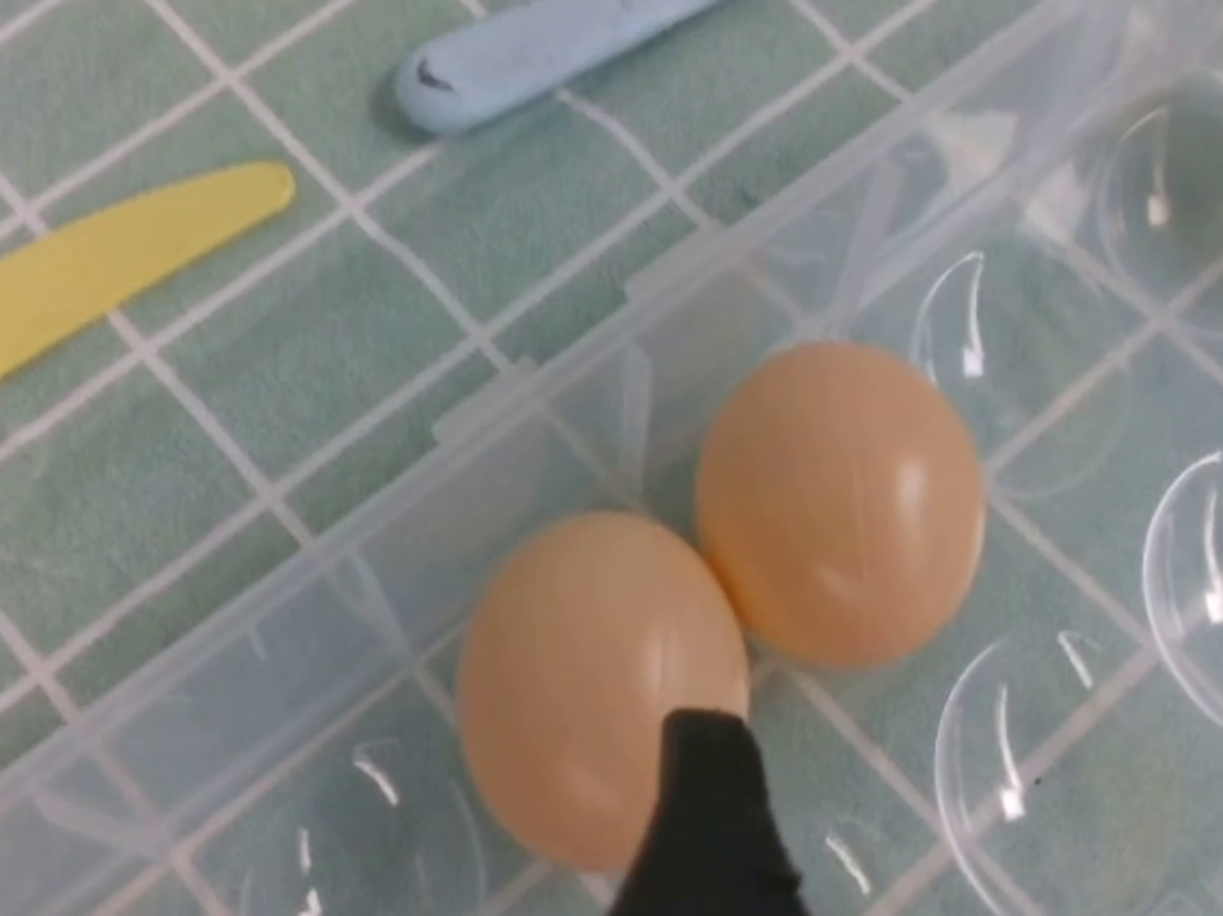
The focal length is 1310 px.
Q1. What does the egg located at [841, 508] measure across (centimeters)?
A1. 4.3 cm

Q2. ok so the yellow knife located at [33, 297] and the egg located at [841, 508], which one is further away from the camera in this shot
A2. the yellow knife

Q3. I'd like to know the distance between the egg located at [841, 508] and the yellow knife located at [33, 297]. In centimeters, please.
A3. 16.4 cm

